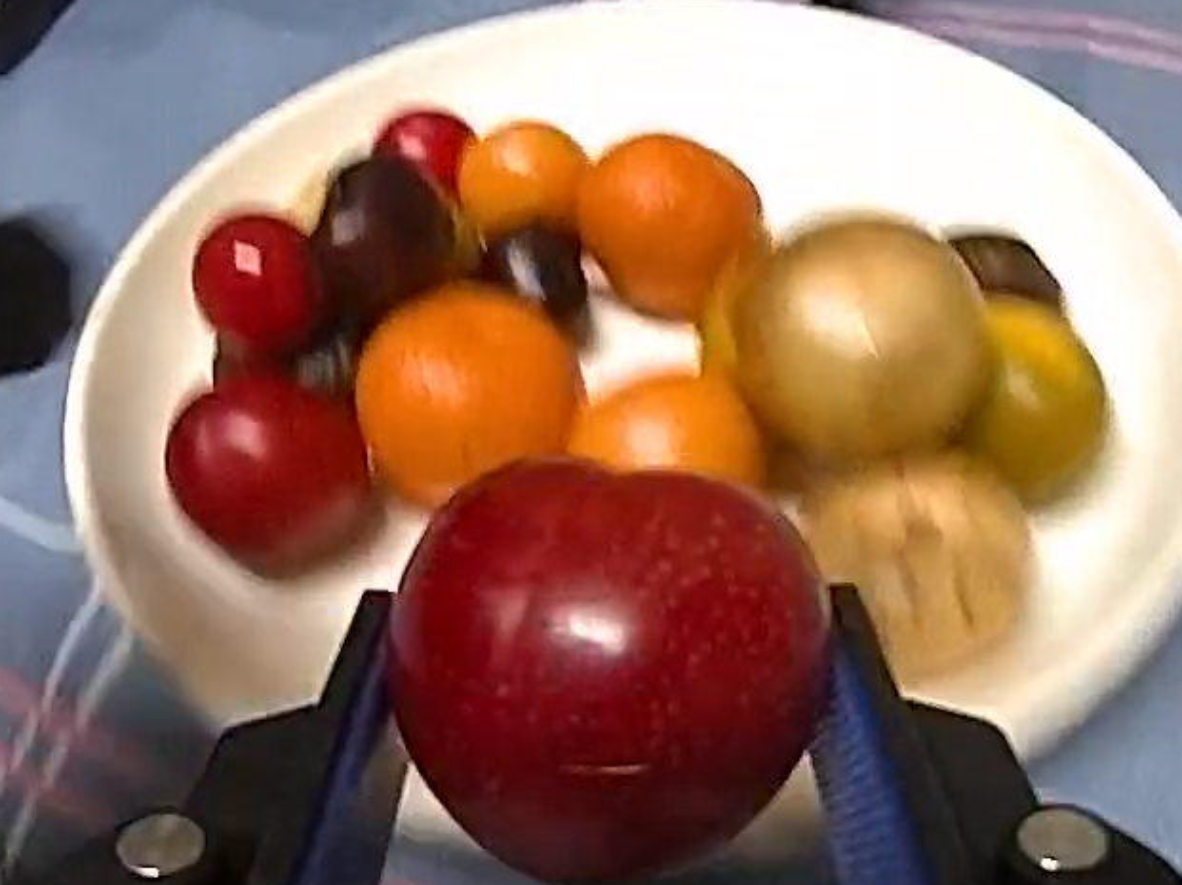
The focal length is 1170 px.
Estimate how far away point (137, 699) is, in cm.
21.4
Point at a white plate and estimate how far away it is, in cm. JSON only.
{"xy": [838, 109], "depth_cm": 31.6}
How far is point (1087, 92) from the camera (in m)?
0.331
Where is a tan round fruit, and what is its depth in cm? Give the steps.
Location: (859, 324)
Endpoints: (733, 363), (983, 313)
Size in the image = √((983 − 733)² + (363 − 313)²) = 255 px
Physical size ≈ 4.5 cm
Distance = focal length × physical size / size in the image = 1170 × 4.5 / 255 = 20.6 cm
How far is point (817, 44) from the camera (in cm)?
32.5
